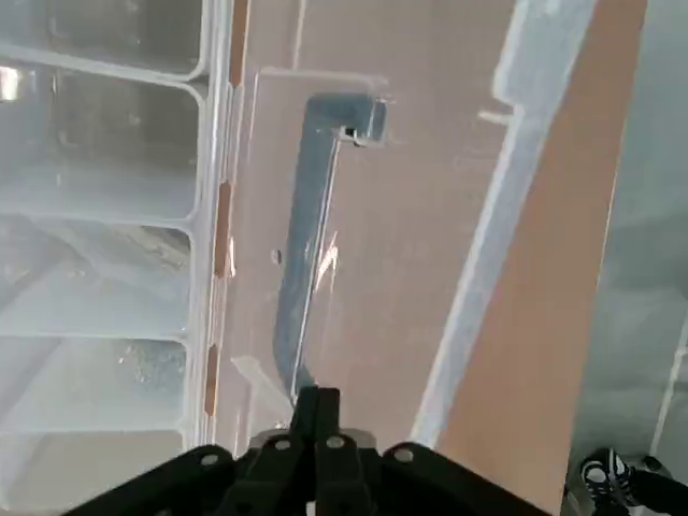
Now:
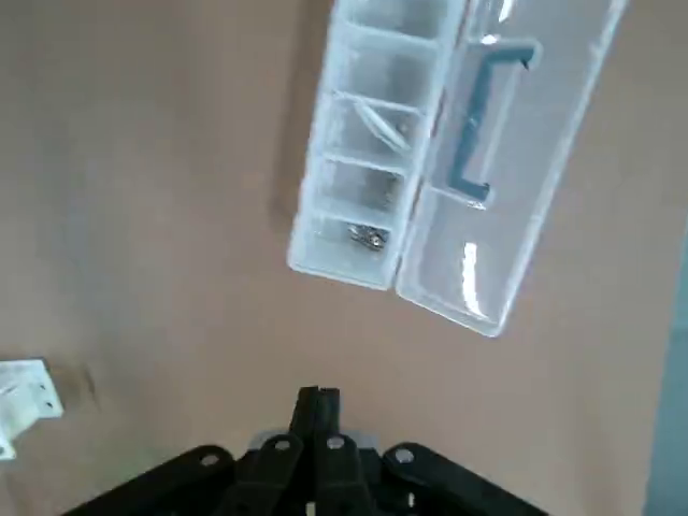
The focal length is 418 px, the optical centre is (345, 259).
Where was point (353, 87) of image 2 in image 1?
[65, 140]
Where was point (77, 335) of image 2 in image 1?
out of view
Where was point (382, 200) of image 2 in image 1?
hidden
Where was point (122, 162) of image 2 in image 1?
out of view
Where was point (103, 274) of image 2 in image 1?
out of view
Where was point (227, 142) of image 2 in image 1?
out of view
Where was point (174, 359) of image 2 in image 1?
out of view
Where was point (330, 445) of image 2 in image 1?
on the gripper
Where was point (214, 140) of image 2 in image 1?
out of view
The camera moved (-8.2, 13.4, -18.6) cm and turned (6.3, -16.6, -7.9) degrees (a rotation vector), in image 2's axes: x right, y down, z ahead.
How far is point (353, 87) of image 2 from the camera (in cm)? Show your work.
In image 1: (65, 140)
Lens distortion: small
With the camera's turn undone = (65, 140) rotated by (-6.3, 16.6, 7.9) degrees = (232, 176)
Disparity in x = 232 - 353 = -121 px
Pixels from centre = 232 - 345 = -113 px
Depth = (focal length * move right - pixels from centre * move ahead) / disparity = (418 * (-8.2) - (-113) * (-18.6)) / (-121) = (-3427.6 - 2101.8) / (-121) = -5529.4 / (-121) = 45.7 cm
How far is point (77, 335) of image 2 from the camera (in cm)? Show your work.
In image 1: out of view, so can't triangulate
Depth by eye ≈ 61.1 cm
